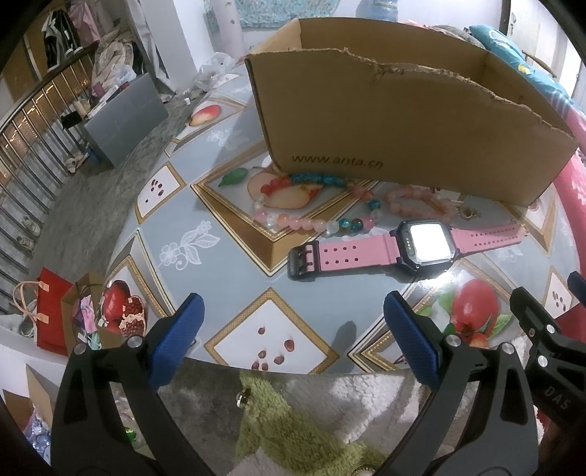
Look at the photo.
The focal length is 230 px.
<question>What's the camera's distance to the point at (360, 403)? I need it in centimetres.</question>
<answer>10.9 centimetres or so.</answer>
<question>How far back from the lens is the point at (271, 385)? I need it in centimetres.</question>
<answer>The point at (271, 385) sits about 12.3 centimetres away.</answer>
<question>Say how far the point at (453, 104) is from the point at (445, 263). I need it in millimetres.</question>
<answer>It's about 108 millimetres.</answer>
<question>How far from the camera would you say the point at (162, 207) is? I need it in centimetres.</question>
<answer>Roughly 19.8 centimetres from the viewpoint.</answer>
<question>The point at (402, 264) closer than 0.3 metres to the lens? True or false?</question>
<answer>true</answer>
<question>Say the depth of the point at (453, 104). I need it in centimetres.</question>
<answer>Around 10.1 centimetres.</answer>
